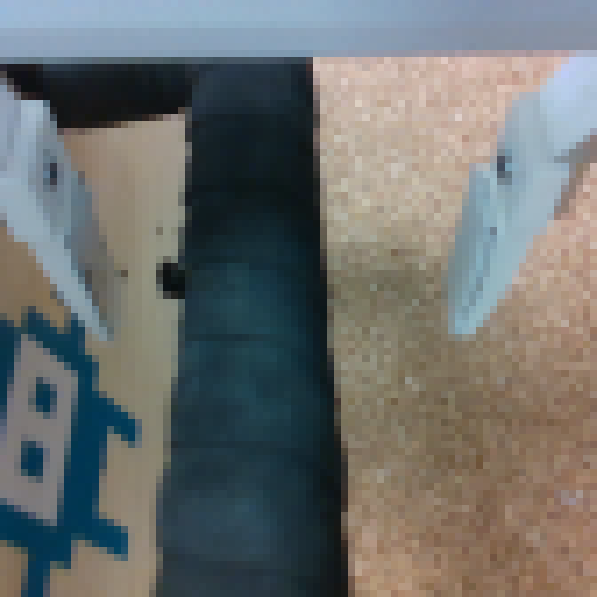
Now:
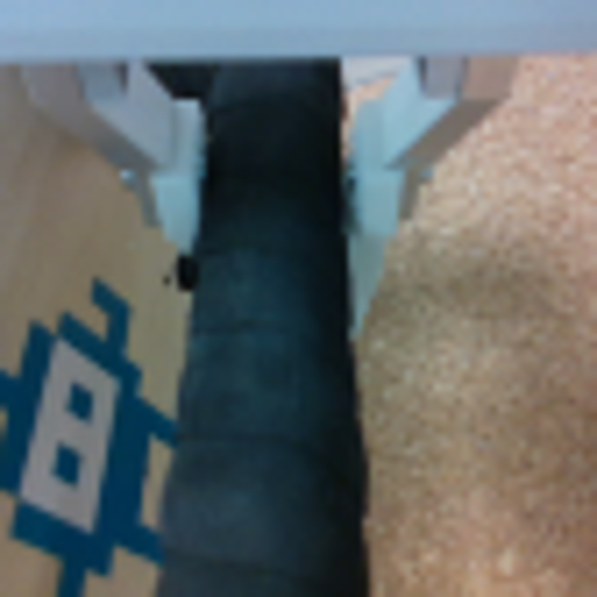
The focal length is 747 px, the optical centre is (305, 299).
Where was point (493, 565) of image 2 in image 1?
out of view
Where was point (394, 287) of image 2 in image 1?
out of view
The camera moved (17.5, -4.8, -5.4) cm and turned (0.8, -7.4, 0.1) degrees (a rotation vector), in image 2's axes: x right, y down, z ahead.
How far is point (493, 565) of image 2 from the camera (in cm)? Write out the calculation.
Same point in image 1: out of view, so can't triangulate
Depth by eye ≈ 24.0 cm
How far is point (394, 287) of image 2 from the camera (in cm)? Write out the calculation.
Same point in image 1: out of view, so can't triangulate
Depth by eye ≈ 31.6 cm
